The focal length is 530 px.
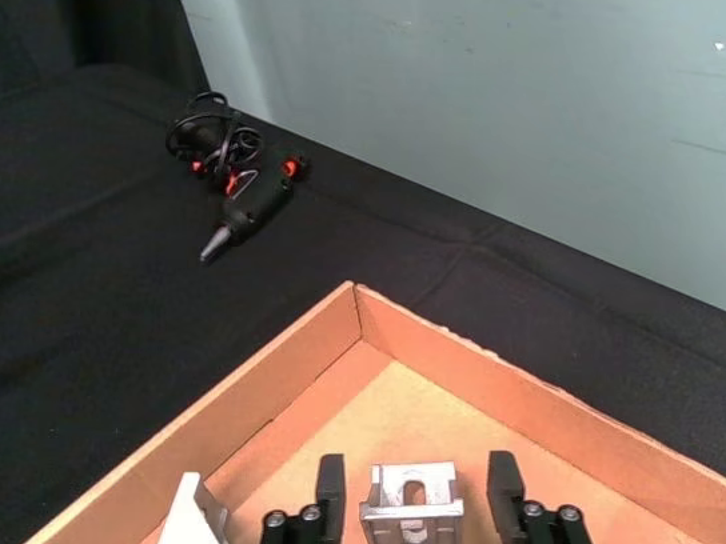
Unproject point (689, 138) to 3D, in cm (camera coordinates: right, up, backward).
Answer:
(31.5, 13.0, -49.9)

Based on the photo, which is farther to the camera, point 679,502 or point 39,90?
point 39,90

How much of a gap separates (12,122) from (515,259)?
0.527 meters

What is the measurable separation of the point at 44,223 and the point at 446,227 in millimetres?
300

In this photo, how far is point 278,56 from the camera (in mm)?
907

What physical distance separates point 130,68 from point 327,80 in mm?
312

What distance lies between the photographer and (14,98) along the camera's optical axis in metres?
0.596

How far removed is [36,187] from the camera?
44.5cm

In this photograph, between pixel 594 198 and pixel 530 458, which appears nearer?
pixel 530 458

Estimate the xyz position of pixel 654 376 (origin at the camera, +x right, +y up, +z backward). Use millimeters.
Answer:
(144, -52, -252)

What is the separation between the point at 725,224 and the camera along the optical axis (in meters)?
0.516

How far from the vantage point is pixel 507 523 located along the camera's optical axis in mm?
139

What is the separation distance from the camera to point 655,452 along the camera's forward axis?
187mm

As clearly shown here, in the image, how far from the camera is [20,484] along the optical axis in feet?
0.789

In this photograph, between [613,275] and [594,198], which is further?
[594,198]

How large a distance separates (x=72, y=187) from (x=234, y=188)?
0.165 m

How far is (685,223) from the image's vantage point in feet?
1.786
